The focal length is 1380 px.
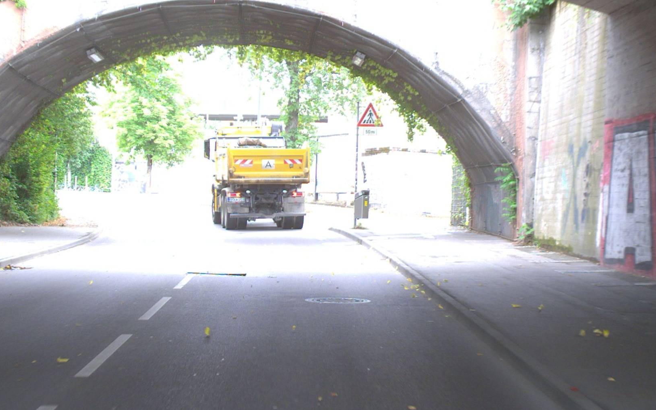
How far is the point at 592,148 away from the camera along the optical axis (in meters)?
26.8

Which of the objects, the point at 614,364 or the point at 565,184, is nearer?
the point at 614,364

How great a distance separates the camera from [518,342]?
42.0ft

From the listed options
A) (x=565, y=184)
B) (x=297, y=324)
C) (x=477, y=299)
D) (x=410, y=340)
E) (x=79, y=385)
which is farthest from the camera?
(x=565, y=184)

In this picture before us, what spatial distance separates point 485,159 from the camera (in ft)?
124

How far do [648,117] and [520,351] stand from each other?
10527 mm

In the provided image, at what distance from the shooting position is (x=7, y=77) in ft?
106

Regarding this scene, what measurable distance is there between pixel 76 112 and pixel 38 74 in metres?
10.7

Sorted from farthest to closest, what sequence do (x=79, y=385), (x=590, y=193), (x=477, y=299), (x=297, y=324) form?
(x=590, y=193) > (x=477, y=299) > (x=297, y=324) > (x=79, y=385)

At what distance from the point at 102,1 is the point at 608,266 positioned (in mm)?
14113

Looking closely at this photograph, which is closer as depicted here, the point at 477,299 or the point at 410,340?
the point at 410,340

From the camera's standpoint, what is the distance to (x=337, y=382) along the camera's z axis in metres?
10.9

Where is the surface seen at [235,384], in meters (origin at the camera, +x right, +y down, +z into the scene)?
(-0.70, 1.36, 10.53)

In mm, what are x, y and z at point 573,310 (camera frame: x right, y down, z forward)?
(2836, 1212, 16015)

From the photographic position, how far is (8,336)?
1372cm

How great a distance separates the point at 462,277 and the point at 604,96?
6.67 metres

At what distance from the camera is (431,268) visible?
23550 mm

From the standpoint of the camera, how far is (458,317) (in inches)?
637

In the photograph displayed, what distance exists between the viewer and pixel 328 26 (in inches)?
1340

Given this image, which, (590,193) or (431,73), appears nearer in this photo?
(590,193)

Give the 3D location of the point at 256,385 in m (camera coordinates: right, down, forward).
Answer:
(-0.55, 1.37, 10.59)

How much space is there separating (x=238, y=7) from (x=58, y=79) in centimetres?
619

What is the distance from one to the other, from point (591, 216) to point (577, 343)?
45.8 ft
